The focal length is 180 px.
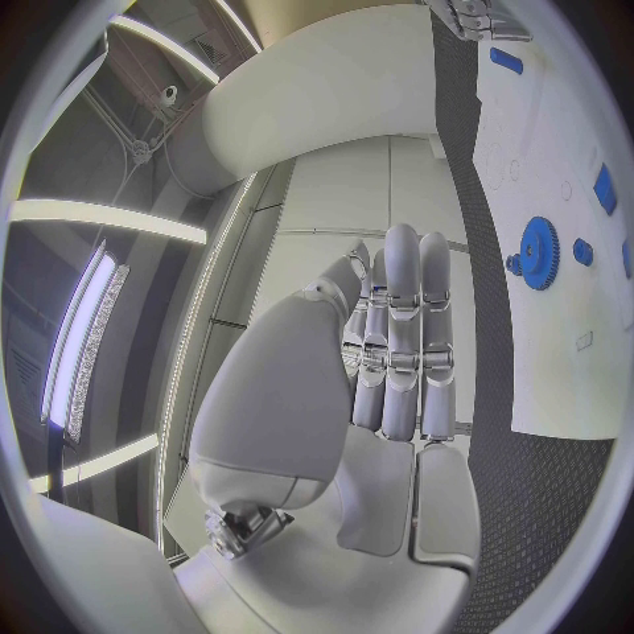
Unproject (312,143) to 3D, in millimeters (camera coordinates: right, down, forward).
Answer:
(-49, -951, 994)

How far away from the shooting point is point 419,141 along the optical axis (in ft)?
3.445

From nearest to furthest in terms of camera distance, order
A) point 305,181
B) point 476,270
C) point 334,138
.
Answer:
point 476,270 < point 334,138 < point 305,181

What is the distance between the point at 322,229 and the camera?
45.83 inches

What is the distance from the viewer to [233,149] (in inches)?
41.22

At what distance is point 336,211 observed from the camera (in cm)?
115.7

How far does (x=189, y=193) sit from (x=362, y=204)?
1.677m

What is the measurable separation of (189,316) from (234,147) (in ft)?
3.656

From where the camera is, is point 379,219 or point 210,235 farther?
point 210,235

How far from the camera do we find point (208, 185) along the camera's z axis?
1337 mm

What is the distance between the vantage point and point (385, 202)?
1.047m

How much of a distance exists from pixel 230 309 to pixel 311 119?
1420 mm

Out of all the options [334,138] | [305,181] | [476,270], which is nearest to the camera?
[476,270]

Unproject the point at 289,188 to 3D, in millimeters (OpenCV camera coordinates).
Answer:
(-251, -888, 1357)

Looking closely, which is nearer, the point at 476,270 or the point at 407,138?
the point at 476,270

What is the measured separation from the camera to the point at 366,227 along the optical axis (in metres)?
1.056

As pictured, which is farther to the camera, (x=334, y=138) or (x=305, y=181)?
(x=305, y=181)

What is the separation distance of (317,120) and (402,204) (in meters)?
0.683

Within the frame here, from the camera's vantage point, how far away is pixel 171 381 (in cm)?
113.6

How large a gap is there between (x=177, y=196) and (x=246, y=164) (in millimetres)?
780

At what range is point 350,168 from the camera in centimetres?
120.2

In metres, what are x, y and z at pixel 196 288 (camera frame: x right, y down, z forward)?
(-1.007, -0.202, 1.259)

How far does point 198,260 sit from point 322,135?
1249 mm
